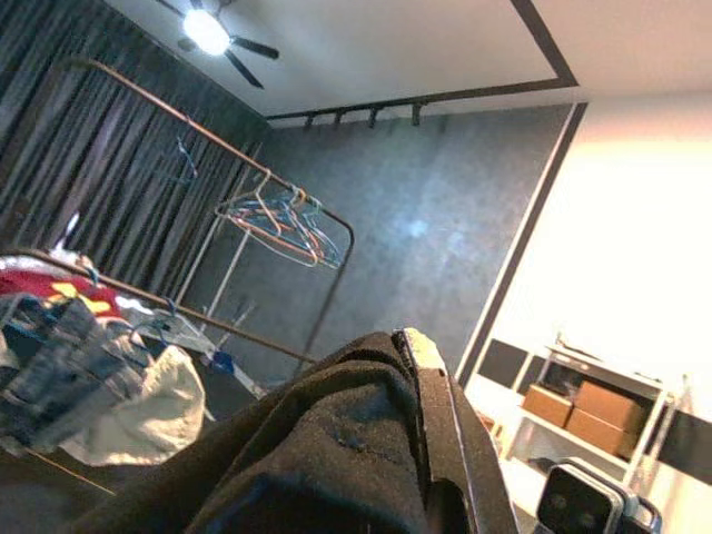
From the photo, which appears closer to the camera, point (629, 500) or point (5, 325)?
point (629, 500)

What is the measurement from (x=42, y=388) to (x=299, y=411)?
0.949 meters

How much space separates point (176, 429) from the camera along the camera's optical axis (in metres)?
0.983

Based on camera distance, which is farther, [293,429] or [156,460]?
[156,460]

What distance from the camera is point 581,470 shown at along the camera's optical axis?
0.910 ft

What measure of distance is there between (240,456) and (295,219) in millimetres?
1375

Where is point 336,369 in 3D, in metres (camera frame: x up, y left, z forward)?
(-0.018, 0.004, 0.075)

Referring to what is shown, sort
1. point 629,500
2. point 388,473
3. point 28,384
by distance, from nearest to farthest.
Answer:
1. point 388,473
2. point 629,500
3. point 28,384

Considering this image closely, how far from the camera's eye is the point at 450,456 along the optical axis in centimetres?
7.1

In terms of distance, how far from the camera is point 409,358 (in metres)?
0.089

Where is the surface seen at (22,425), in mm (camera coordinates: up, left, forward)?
(-289, 605, 804)

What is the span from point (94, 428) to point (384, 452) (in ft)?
3.597

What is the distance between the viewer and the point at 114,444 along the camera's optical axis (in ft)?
3.106

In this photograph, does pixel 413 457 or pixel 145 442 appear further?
pixel 145 442

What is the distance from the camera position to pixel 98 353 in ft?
2.845

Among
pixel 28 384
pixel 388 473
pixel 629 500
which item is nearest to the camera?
pixel 388 473

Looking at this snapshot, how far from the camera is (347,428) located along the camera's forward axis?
70mm

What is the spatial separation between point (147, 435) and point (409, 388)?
3.451ft

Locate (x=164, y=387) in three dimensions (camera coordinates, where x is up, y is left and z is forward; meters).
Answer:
(-0.272, 0.433, 0.993)

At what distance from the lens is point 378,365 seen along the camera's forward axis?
7.7 centimetres

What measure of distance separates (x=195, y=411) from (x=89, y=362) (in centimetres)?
26.1

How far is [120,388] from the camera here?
2.894ft
